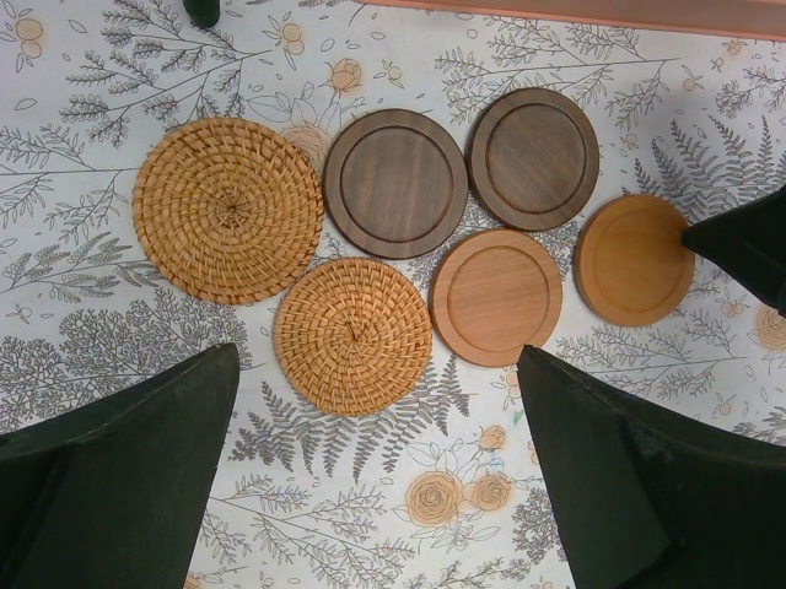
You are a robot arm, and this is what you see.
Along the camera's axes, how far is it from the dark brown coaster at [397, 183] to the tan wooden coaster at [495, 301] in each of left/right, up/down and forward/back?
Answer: 6.4 cm to the right, 7.1 cm down, 1.9 cm forward
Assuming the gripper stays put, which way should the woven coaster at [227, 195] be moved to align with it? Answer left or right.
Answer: right
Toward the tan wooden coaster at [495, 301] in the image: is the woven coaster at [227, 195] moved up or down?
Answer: down
